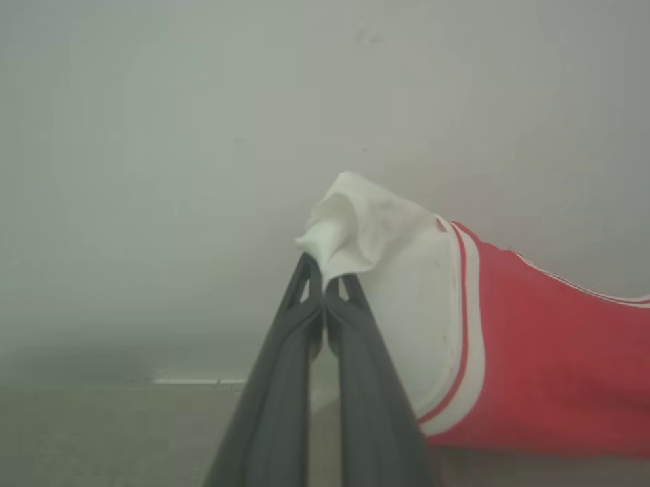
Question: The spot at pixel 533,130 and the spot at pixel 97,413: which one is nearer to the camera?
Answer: The spot at pixel 97,413

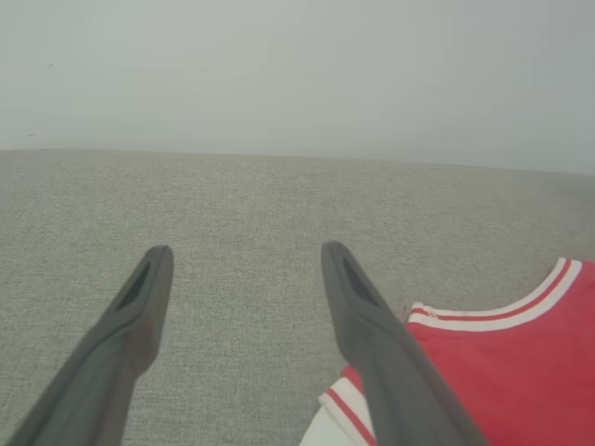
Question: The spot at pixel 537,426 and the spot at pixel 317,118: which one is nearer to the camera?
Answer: The spot at pixel 537,426

